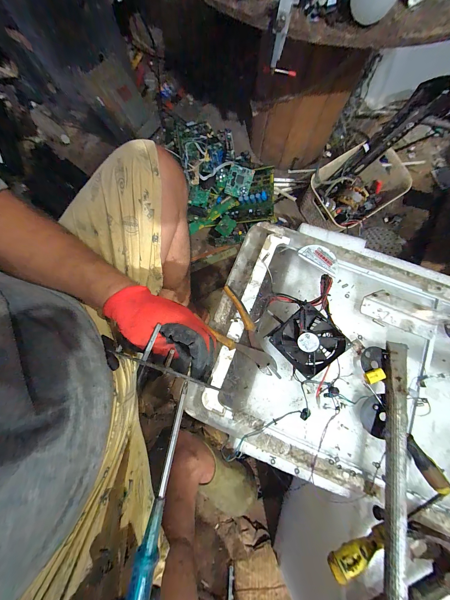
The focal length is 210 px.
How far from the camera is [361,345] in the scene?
38.9cm

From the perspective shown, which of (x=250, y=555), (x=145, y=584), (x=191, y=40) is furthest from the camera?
(x=191, y=40)

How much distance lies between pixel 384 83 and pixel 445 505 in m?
1.553

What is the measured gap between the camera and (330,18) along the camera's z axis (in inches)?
12.98

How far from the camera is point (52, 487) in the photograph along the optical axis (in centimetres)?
19.8

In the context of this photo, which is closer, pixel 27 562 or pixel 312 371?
pixel 27 562

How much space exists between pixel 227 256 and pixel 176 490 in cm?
66.1

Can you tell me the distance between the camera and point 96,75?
701 mm

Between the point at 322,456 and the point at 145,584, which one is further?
the point at 322,456

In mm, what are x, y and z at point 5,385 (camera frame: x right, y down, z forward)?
(-176, 68, 171)

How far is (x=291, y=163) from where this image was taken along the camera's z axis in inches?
31.85

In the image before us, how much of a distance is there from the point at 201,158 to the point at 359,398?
0.833m

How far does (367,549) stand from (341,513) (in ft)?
0.749

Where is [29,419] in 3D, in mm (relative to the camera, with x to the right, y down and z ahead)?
(-174, 106, 191)

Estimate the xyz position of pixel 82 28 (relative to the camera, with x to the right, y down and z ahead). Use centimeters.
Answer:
(-47.4, -90.0, 71.1)

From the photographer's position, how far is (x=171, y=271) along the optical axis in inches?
17.54

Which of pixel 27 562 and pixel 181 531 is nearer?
pixel 27 562

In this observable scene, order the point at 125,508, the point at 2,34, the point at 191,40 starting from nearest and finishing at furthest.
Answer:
the point at 125,508, the point at 2,34, the point at 191,40

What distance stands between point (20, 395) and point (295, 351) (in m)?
0.353

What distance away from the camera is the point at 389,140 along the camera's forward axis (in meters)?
0.659

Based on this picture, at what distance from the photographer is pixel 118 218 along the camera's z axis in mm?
323

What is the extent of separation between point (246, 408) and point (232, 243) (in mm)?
572

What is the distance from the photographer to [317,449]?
35.5cm
